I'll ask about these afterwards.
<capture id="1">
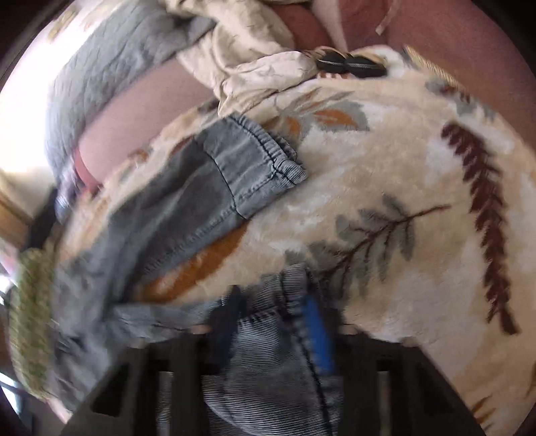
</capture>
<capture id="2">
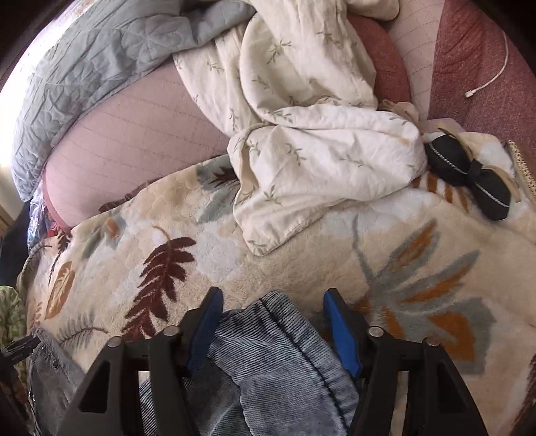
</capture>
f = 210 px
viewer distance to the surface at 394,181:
13.6 cm
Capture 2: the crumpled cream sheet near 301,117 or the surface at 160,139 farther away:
the surface at 160,139
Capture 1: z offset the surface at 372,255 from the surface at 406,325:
2.8 cm
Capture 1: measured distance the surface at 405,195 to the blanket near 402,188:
0.7 cm
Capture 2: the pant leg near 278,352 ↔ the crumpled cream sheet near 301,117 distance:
17.0 cm
